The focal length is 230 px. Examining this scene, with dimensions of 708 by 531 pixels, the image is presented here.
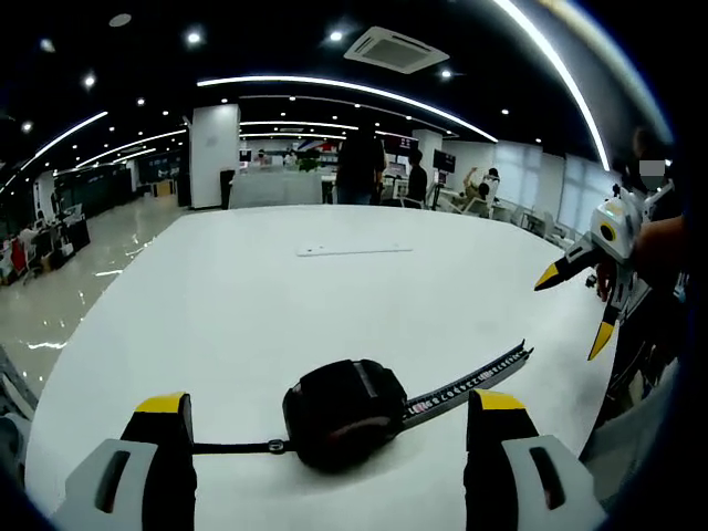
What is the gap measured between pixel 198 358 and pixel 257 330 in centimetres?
8.6

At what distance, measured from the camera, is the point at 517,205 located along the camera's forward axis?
4.405m

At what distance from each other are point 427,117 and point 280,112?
3.826m

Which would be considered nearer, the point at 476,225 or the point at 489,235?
the point at 489,235

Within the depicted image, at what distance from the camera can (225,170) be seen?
431.6 centimetres

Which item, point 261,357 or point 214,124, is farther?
point 214,124

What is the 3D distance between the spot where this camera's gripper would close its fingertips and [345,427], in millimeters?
27

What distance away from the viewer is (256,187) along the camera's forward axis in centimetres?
111.4

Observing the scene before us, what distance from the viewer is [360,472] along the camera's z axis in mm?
139

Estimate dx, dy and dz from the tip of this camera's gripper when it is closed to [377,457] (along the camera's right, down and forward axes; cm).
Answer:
(2.4, 8.6, 3.7)

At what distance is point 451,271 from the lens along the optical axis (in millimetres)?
478

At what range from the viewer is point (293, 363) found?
9.48 inches

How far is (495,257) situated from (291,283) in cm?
58.8

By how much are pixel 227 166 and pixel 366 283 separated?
545.5 cm

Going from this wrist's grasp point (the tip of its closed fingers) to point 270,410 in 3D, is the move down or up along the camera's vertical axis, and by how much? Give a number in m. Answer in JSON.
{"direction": "down", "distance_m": 0.060}

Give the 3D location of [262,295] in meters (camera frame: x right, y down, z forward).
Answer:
(-0.125, 0.023, 0.349)

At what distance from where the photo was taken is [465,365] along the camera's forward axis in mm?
244

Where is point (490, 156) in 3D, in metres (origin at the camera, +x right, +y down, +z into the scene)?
(4.027, -3.421, 4.860)

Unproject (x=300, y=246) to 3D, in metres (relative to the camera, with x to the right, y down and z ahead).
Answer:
(-0.102, -0.082, 0.542)

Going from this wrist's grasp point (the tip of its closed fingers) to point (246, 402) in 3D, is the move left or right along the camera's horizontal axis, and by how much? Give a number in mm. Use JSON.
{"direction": "left", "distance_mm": 96}

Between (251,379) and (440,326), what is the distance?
0.253 m

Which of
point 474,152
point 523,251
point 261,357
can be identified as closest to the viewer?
point 261,357

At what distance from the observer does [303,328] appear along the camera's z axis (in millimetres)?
294

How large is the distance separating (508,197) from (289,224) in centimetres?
621.9

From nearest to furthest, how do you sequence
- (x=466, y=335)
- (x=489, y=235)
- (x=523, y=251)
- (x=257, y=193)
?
(x=466, y=335), (x=523, y=251), (x=489, y=235), (x=257, y=193)

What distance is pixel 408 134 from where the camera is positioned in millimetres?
5876

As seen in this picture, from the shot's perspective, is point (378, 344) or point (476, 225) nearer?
point (378, 344)
